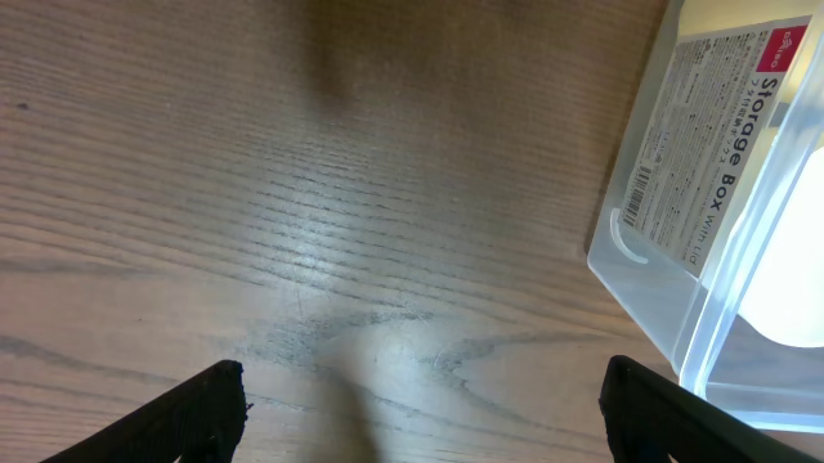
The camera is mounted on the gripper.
To line the gripper up with the container at <708, 246>, it needs to move 10 cm right.
Measured from the camera, the container at <708, 246> is 14 cm away.
